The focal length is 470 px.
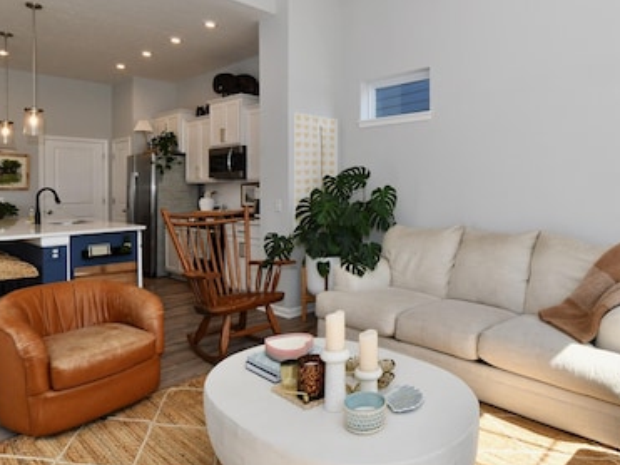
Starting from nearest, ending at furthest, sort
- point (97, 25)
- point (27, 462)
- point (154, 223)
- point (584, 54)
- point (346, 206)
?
point (27, 462)
point (584, 54)
point (346, 206)
point (97, 25)
point (154, 223)

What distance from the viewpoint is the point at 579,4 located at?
2.95 m

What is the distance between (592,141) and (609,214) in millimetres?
520

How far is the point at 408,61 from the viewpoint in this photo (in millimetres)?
4127

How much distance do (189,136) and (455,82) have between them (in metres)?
4.17

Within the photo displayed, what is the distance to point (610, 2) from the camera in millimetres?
2790

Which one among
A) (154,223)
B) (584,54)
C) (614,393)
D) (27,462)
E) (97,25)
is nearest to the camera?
(614,393)

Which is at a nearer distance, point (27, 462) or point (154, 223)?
point (27, 462)

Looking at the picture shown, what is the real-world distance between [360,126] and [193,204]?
136 inches

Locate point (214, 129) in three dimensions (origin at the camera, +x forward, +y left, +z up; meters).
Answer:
(6.20, 1.16, 1.33)

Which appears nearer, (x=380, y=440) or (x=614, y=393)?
(x=380, y=440)

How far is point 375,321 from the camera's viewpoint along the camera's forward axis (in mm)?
3201

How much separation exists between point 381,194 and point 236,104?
2.47 metres

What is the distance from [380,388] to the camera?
6.52 feet

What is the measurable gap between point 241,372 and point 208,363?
139cm

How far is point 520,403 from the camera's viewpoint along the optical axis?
250 cm

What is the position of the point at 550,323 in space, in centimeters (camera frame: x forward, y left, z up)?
(261, -141, -53)

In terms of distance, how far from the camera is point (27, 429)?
2.65 metres

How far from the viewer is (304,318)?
4508 mm

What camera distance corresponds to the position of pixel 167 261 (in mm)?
7067

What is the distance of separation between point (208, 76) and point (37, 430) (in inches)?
220

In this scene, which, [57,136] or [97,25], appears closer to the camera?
[97,25]

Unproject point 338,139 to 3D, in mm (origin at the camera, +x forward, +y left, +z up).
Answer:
(4875, -320, 977)
